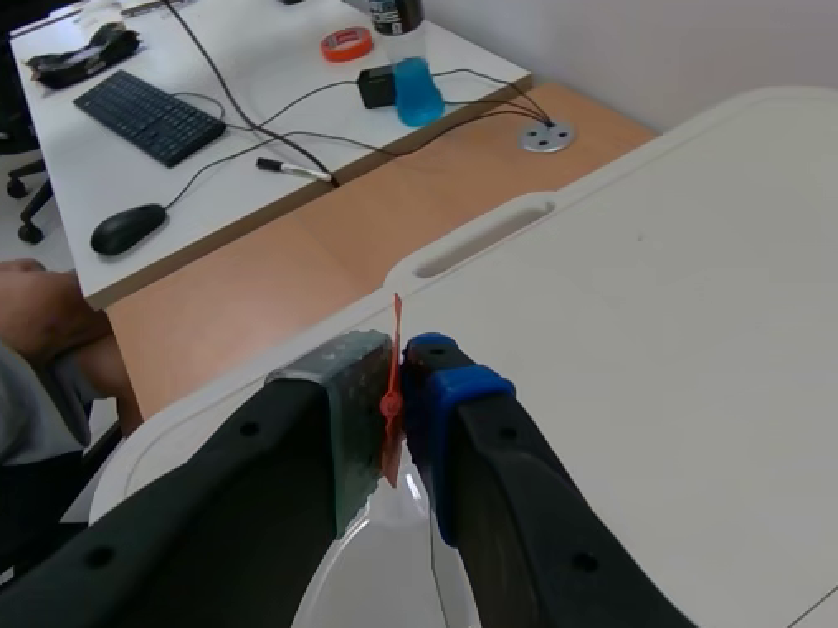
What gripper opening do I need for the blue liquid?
The blue liquid: about 2 inches.
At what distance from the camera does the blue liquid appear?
Somewhere near 36 inches.
